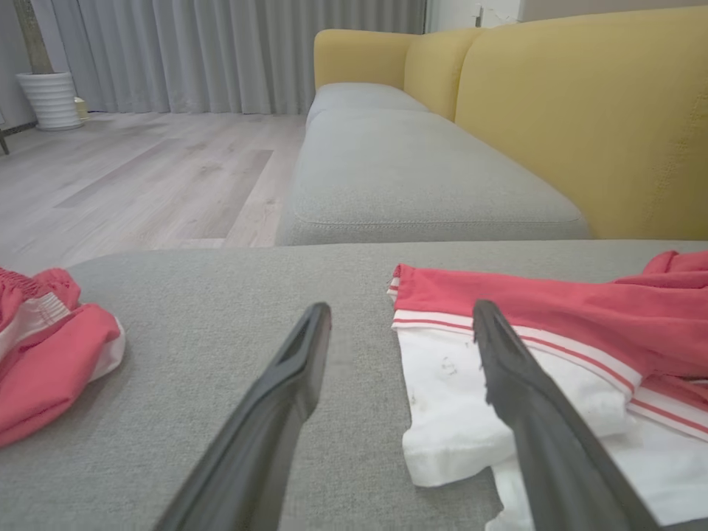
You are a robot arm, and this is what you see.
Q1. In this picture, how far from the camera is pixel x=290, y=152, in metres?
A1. 2.384 metres

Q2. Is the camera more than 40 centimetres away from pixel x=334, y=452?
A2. no

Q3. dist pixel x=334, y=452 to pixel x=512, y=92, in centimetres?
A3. 111.4 centimetres

